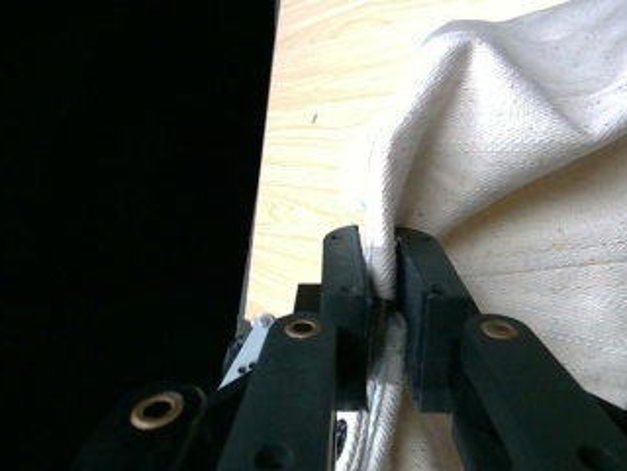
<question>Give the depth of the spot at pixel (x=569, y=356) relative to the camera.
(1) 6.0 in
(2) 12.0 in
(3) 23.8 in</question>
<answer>(1)</answer>
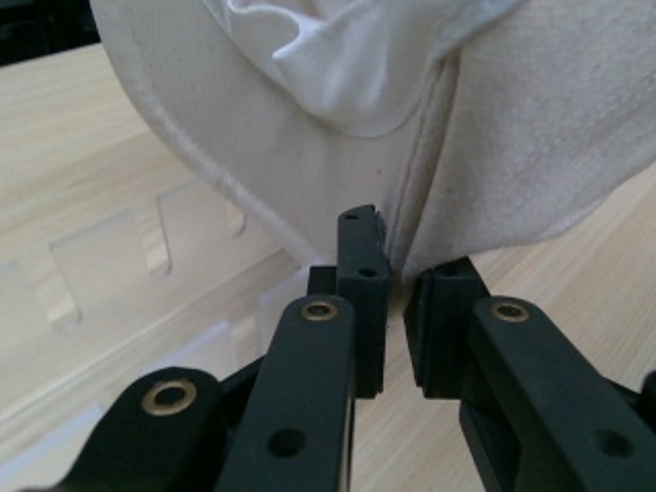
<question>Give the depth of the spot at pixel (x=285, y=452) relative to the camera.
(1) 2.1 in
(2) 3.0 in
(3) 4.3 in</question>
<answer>(1)</answer>
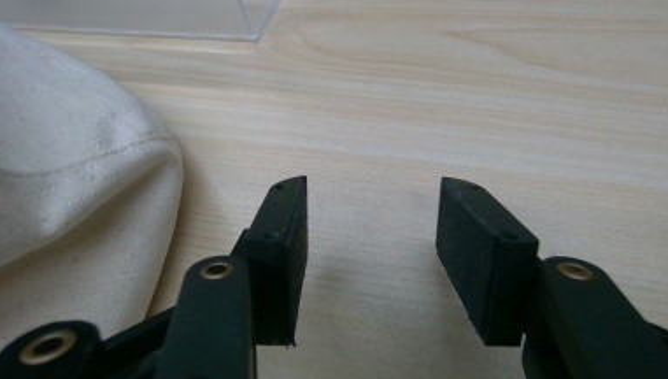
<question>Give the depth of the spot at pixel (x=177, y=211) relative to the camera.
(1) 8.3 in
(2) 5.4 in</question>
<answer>(2)</answer>
